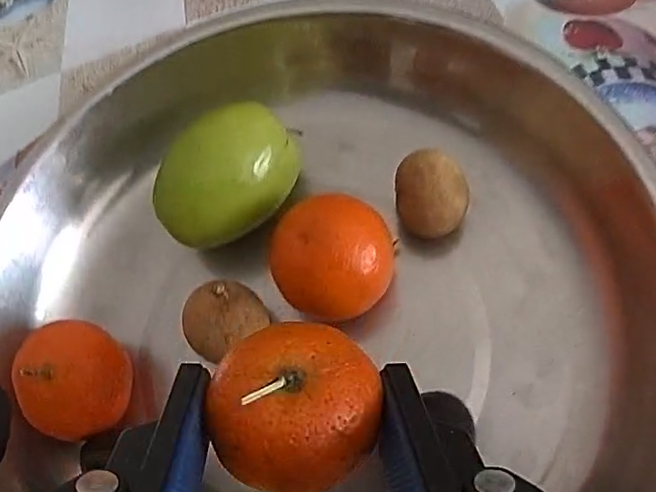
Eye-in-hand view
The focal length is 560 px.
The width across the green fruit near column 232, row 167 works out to 4.8 cm.
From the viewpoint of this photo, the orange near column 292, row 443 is 10.1 cm away.
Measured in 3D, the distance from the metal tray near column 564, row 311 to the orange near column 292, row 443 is 10.0 cm.
